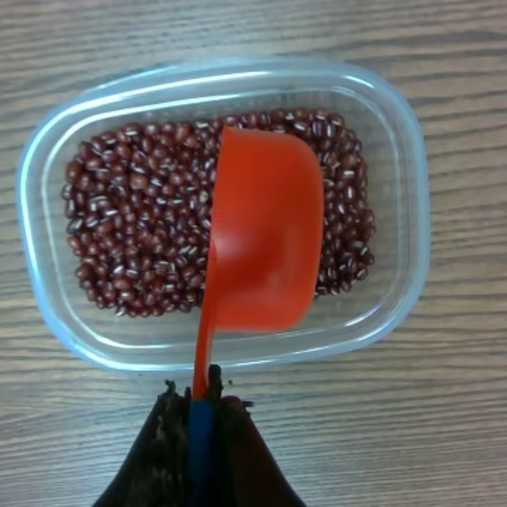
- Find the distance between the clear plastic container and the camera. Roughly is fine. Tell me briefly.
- That's 177 millimetres.
